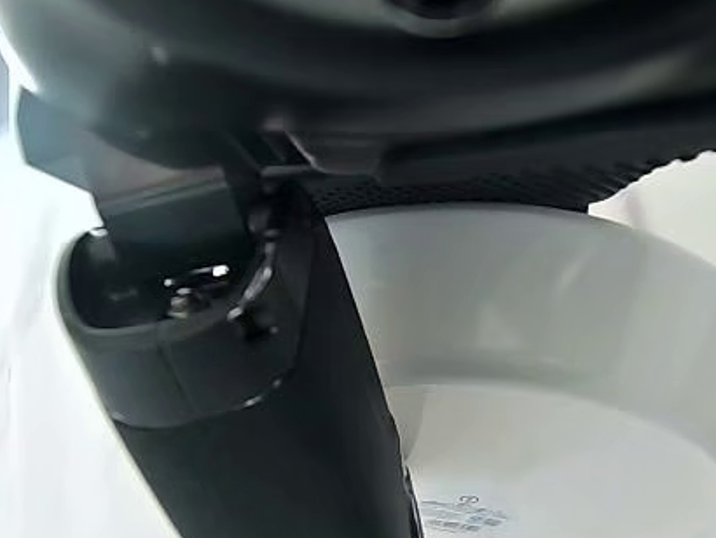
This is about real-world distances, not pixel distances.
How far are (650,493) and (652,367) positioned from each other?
4.4 cm

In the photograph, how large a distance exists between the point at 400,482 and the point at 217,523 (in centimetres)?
2.7

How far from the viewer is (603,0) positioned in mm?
46

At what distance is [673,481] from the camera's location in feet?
0.41

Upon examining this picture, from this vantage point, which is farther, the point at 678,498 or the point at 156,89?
the point at 678,498

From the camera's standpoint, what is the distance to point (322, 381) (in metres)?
0.06

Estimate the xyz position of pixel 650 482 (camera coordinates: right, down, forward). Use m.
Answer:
(0.076, 0.055, 0.126)

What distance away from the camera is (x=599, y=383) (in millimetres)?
106

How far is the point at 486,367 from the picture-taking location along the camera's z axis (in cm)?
10.6

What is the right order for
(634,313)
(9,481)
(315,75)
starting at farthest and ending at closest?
(9,481) → (634,313) → (315,75)

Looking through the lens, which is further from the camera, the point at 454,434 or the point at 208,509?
the point at 454,434

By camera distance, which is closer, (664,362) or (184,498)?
(184,498)

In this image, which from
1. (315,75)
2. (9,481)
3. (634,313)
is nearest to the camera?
(315,75)

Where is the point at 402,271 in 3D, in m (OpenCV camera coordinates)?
(0.010, 0.001, 0.112)

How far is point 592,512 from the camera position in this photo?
0.14 m

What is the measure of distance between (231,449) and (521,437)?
8.3 centimetres

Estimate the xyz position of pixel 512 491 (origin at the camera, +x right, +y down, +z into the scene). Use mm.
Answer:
(44, 63, 138)

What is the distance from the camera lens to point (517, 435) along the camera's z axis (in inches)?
4.61

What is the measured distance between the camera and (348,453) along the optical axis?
0.205 ft

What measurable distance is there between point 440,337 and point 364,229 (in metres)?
0.03

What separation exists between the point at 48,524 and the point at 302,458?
0.77m

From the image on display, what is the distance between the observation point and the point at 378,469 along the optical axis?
0.07 meters
